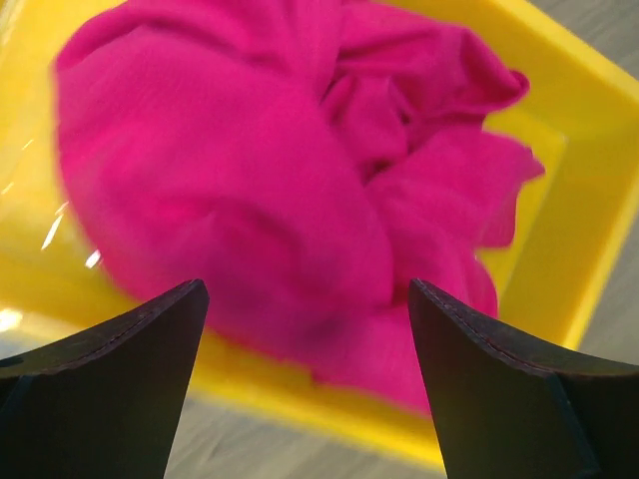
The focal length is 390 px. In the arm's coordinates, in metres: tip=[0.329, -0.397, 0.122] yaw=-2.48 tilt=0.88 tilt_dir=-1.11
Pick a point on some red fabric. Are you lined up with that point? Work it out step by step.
Red fabric: pixel (292, 154)
Spot straight below the gripper: (291, 277)
Error right in the picture ≈ -0.001 m
Error up in the picture ≈ 0.056 m
Picture right, in the arm's axes = (cos(yaw), sin(yaw)) = (cos(-2.48), sin(-2.48)) = (-0.789, -0.614)
Picture up, in the arm's axes = (-sin(yaw), cos(yaw)) = (0.614, -0.789)
Move = error right × picture right + error up × picture up = -0.001 × (-0.789, -0.614) + 0.056 × (0.614, -0.789) = (0.035, -0.044) m
Target = tip + move = (0.329, -0.397) + (0.035, -0.044) = (0.364, -0.441) m
Distance to move = √(0.035² + (-0.044)²) = 0.056 m
Lined up (within 0.02 m)? 0.056 ≥ 0.02, so no
